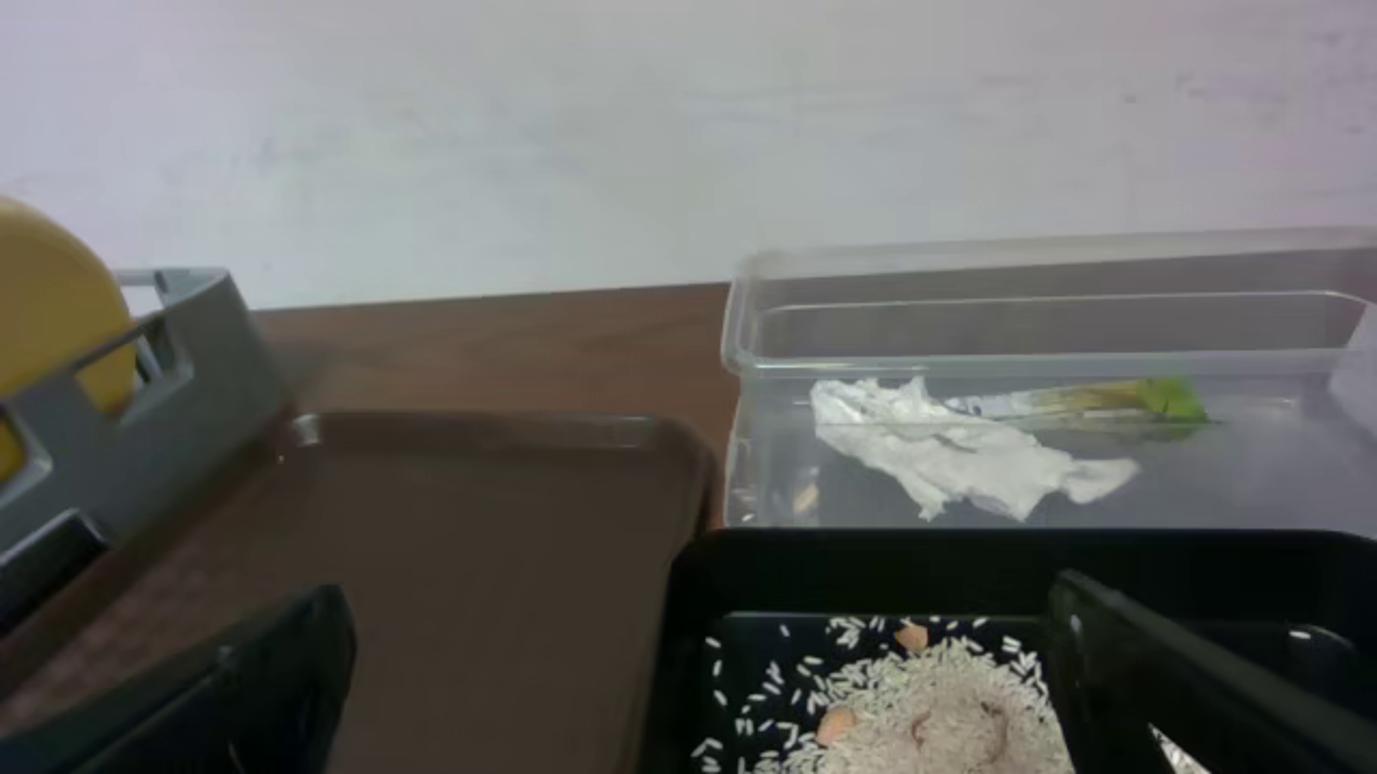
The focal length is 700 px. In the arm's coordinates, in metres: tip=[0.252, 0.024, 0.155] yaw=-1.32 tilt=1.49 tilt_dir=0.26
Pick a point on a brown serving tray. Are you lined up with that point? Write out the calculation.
Brown serving tray: pixel (495, 527)
Spot straight below the gripper: below the image
Offset right in the image: about -0.118 m
Offset up in the image: about 0.214 m
Image right, in the arm's axes = (cos(yaw), sin(yaw)) = (cos(-1.32), sin(-1.32)) = (0.248, -0.969)
Image up, in the arm's axes = (-sin(yaw), cos(yaw)) = (0.969, 0.248)
Move = offset right * image right + offset up * image up = -0.118 * (0.248, -0.969) + 0.214 * (0.969, 0.248) = (0.178, 0.167) m
Target = tip + move = (0.252, 0.024) + (0.178, 0.167) = (0.430, 0.191) m
Distance to move = sqrt(0.178^2 + 0.167^2) = 0.244 m
Lined up (within 0.02 m)? 0.244 >= 0.02, so no
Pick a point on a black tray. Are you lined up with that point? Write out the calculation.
Black tray: pixel (1255, 588)
Spot straight below the gripper: below the image
Offset right in the image: about 0.204 m
Offset up in the image: about 0.129 m
Image right, in the arm's axes = (cos(yaw), sin(yaw)) = (cos(-1.32), sin(-1.32)) = (0.248, -0.969)
Image up, in the arm's axes = (-sin(yaw), cos(yaw)) = (0.969, 0.248)
Move = offset right * image right + offset up * image up = 0.204 * (0.248, -0.969) + 0.129 * (0.969, 0.248) = (0.176, -0.166) m
Target = tip + move = (0.252, 0.024) + (0.176, -0.166) = (0.428, -0.142) m
Distance to move = sqrt(0.176^2 + (-0.166)^2) = 0.242 m
Lined up (within 0.02 m)? 0.242 >= 0.02, so no
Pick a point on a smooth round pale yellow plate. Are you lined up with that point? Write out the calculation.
Smooth round pale yellow plate: pixel (65, 312)
Spot straight below the gripper: below the image
Offset right in the image: about -0.314 m
Offset up in the image: about 0.251 m
Image right, in the arm's axes = (cos(yaw), sin(yaw)) = (cos(-1.32), sin(-1.32)) = (0.248, -0.969)
Image up, in the arm's axes = (-sin(yaw), cos(yaw)) = (0.969, 0.248)
Move = offset right * image right + offset up * image up = -0.314 * (0.248, -0.969) + 0.251 * (0.969, 0.248) = (0.165, 0.367) m
Target = tip + move = (0.252, 0.024) + (0.165, 0.367) = (0.417, 0.391) m
Distance to move = sqrt(0.165^2 + 0.367^2) = 0.402 m
Lined up (within 0.02 m)? 0.402 >= 0.02, so no
